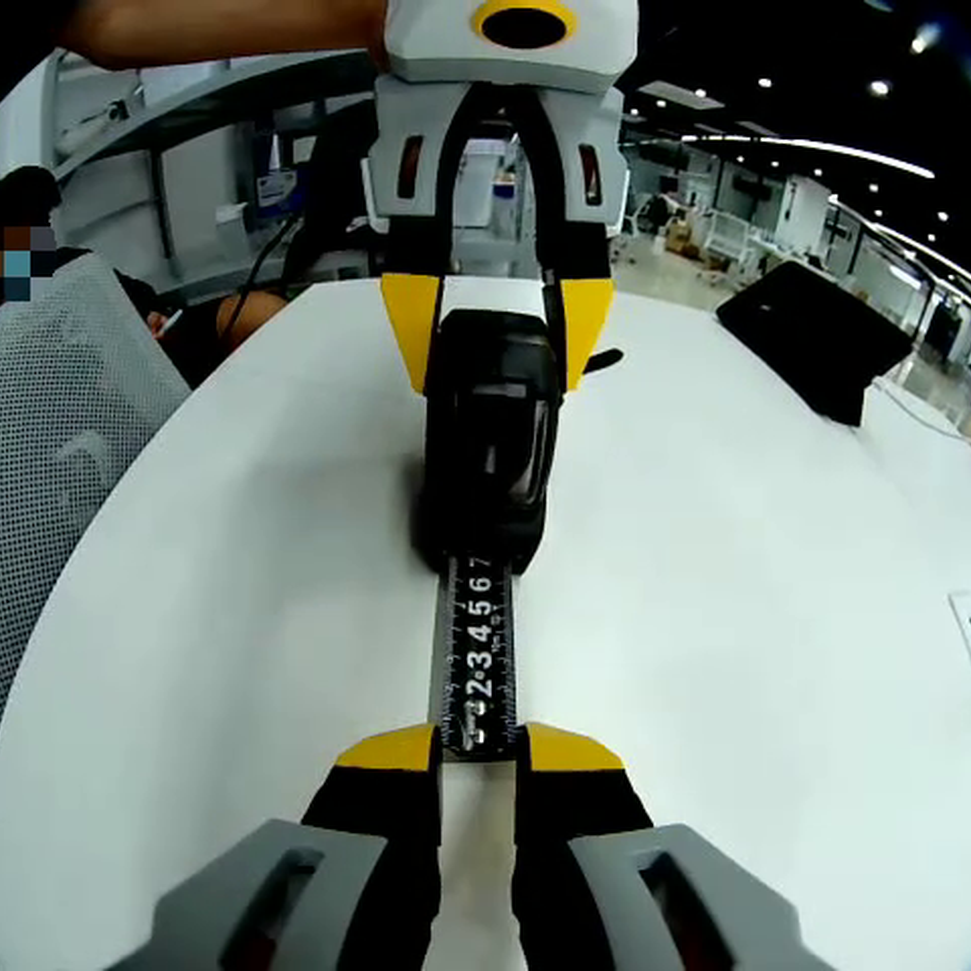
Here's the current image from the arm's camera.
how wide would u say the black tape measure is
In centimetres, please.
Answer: 2.1 cm
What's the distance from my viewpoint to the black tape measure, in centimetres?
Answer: 12.1 cm
